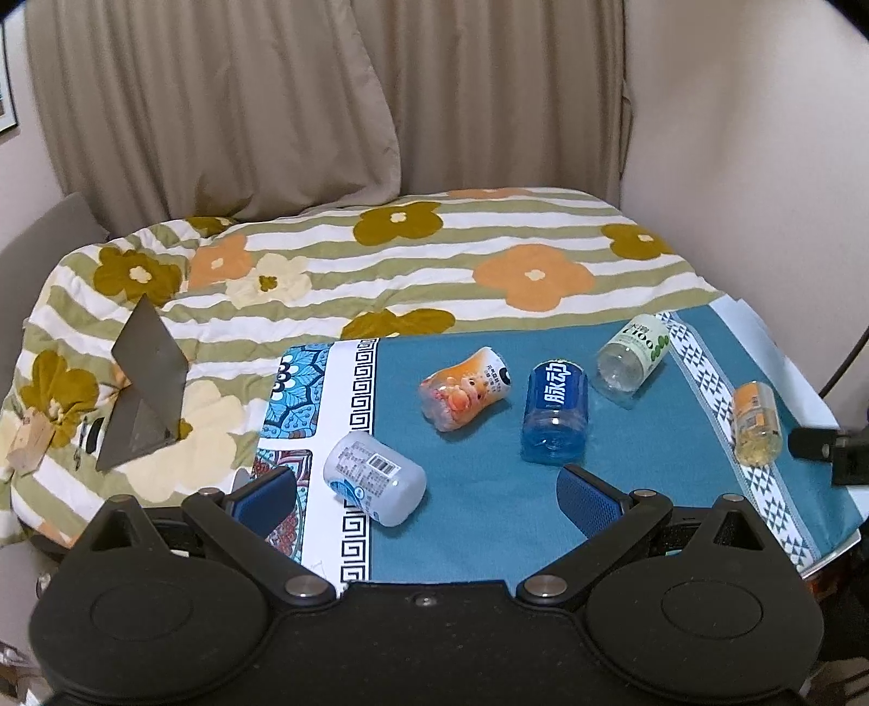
width of the orange cartoon cup ... 0.05 metres
the teal cloth camera range ... 0.35 metres
the orange cartoon cup distance from lens ... 0.38 metres
